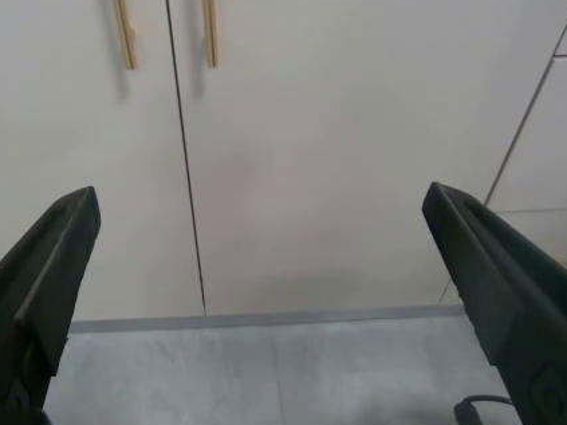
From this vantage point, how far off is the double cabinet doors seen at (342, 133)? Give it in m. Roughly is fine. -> Somewhere near 0.52 m.
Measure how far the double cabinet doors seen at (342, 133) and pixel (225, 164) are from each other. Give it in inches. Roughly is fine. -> I'd say 6 in.
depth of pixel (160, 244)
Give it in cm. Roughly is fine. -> Around 60 cm.
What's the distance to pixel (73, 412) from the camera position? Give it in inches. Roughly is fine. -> Around 27 in.
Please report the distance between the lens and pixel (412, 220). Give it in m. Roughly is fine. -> It's 0.63 m away.
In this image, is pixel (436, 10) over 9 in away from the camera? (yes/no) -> Yes
